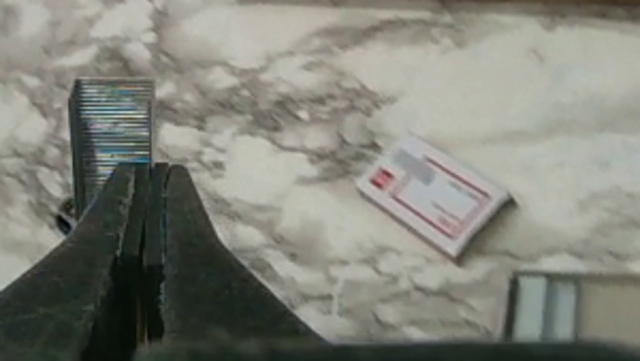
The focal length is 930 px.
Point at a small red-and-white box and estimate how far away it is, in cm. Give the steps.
Pixel: (421, 186)
Endpoints: (408, 225), (455, 160)
Size in pixels = √((455 - 408)² + (225 - 160)²) = 80 px
Physical size ≈ 3.9 cm
Depth = focal length × physical size / size in pixels = 930 × 3.9 / 80 = 45.3 cm
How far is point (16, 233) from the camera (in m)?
0.585
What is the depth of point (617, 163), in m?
0.405
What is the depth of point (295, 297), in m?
0.447
